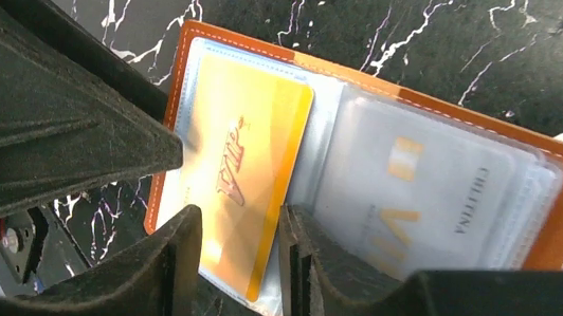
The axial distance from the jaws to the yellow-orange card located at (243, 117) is 1.1 inches.
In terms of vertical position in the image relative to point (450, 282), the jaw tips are further up.
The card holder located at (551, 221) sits 3.7 inches from the gripper's fingertips.
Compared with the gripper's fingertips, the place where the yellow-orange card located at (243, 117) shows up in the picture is higher.
